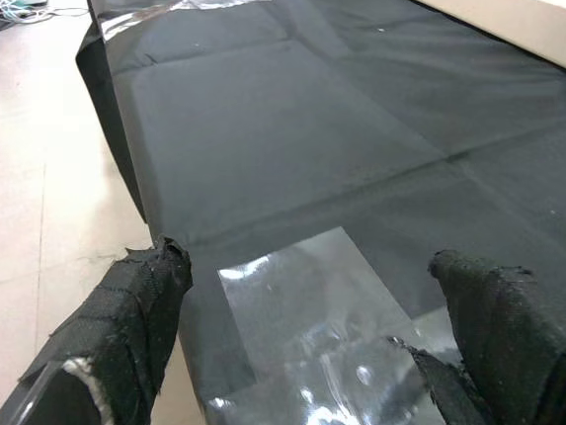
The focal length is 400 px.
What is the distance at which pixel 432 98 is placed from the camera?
26.0 centimetres

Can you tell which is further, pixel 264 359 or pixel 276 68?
pixel 276 68

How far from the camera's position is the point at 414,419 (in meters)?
0.114

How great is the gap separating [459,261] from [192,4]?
1.292ft

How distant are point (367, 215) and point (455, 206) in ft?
0.139

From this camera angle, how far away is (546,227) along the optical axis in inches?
6.86

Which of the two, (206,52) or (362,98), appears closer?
(362,98)

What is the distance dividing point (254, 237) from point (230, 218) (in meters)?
0.017

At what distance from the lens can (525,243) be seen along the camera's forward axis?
168mm

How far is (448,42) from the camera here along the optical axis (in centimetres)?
31.4

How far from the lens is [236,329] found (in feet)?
0.474

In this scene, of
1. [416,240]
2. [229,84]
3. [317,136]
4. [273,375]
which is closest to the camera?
[273,375]

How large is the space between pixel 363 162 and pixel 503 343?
0.493ft

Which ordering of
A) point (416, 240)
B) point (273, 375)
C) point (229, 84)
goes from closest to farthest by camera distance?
point (273, 375), point (416, 240), point (229, 84)

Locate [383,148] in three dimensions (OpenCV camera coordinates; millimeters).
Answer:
(56, -35, 223)

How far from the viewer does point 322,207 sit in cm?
19.1

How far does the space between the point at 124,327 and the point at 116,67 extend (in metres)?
0.307

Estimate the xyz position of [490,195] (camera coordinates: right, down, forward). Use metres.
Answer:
(0.100, -0.008, 0.192)

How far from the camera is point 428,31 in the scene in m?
0.334

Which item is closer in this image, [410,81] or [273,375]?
[273,375]

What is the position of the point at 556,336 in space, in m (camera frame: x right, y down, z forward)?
(0.043, 0.020, 0.062)

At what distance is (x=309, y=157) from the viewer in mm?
220

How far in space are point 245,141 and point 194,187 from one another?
0.046 meters
